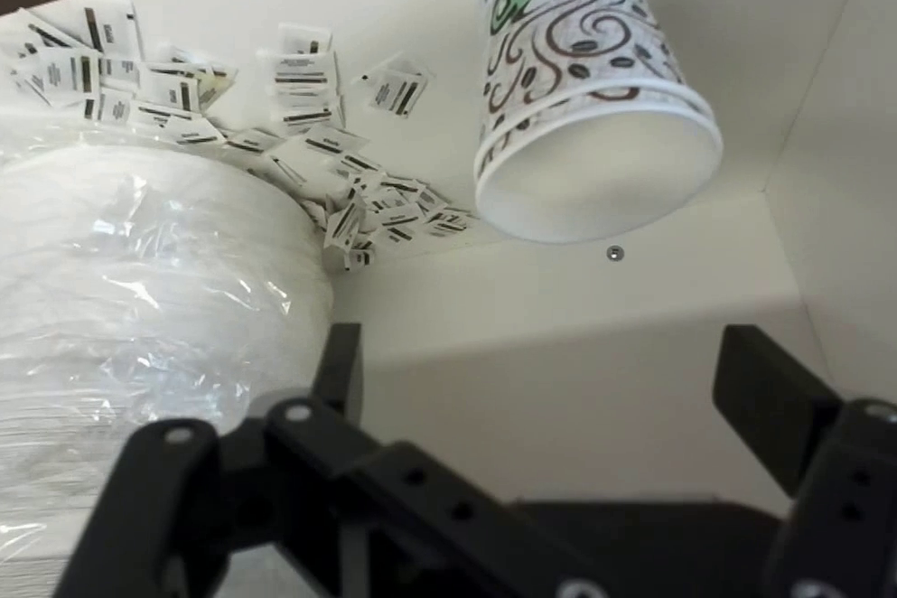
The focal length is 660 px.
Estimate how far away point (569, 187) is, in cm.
24.5
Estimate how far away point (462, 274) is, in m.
0.54
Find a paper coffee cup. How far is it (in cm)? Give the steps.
Location: (599, 154)
Endpoints: (482, 95), (699, 95)
Apparent size = 699 − 482 = 217 px
Physical size ≈ 7.5 cm
Distance from the camera = focal length × physical size / apparent size = 660 × 7.5 / 217 = 22.8 cm
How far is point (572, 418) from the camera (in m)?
0.48
